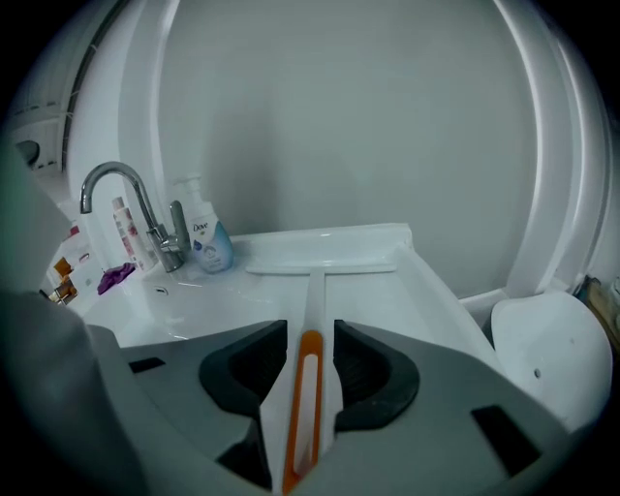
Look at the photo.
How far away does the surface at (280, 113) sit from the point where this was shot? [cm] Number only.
26.9

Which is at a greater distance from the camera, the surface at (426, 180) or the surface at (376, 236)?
surface at (426, 180)

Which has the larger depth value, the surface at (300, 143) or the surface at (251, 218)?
surface at (251, 218)

